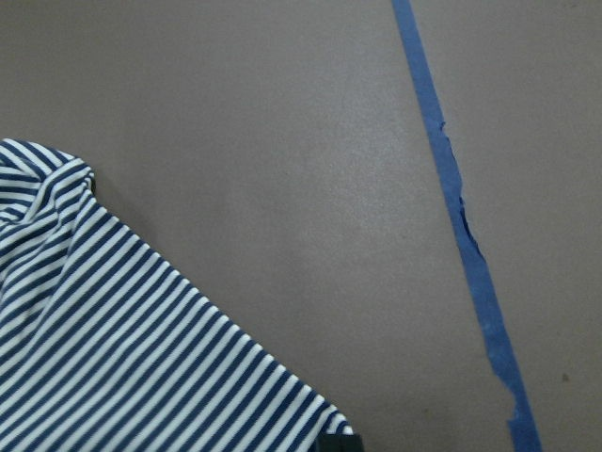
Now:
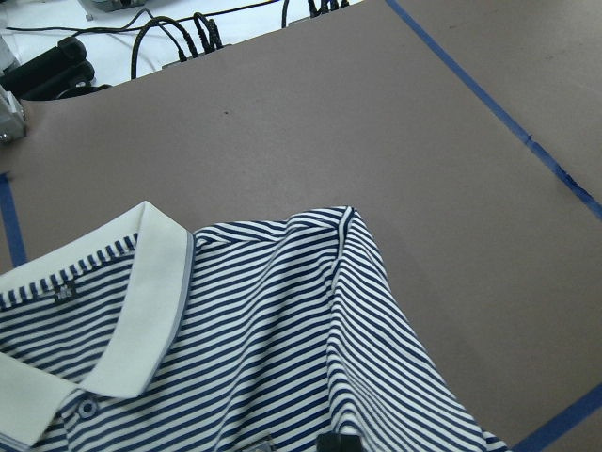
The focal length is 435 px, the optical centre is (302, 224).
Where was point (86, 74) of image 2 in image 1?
out of view
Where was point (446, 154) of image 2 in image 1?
[290, 116]
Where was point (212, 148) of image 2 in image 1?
[2, 26]
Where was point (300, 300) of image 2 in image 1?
out of view
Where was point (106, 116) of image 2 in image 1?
out of view
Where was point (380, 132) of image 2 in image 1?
[220, 58]
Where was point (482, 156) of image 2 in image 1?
[342, 134]
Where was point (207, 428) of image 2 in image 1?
out of view
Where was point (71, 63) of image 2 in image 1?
out of view
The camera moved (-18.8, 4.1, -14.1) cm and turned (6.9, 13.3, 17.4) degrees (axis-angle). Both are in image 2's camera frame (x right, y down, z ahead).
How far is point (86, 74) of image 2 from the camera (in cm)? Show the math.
Match in image 1: out of view, so can't triangulate
Depth by eye ≈ 51.4 cm
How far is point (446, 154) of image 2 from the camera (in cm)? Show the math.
Match in image 1: (290, 116)
Lens distortion: small
With the camera's turn undone = (290, 116) rotated by (-6.9, -13.3, -17.4) degrees = (164, 191)
Parallax in x = 164 - 446 = -282 px
Pixels from centre = 164 - 302 = -138 px
Depth = (focal length × move right - pixels from centre × move ahead) / parallax = (435 × (-18.8) - (-138) × (-14.1)) / (-282) = (-8178 - 1945.8) / (-282) = -10123.8 / (-282) = 35.9 cm
